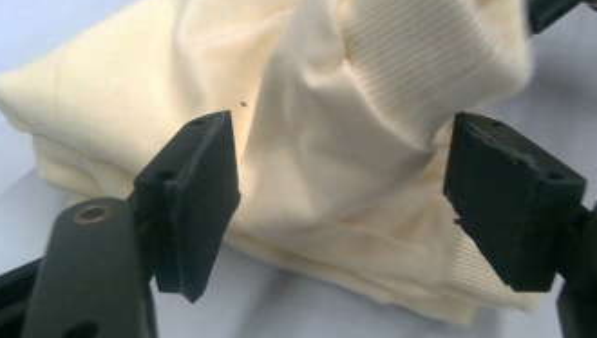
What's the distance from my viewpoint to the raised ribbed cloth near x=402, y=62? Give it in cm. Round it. Somewhere near 10cm.
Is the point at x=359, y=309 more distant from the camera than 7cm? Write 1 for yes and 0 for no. 1
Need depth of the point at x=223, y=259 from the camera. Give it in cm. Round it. Roughly 16cm from the viewpoint.
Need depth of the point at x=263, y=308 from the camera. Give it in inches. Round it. It's roughly 6in from the lens.
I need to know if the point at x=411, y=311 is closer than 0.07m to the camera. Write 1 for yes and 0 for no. 0
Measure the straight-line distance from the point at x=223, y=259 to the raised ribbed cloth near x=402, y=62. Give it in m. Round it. Roughly 0.11m in a straight line.
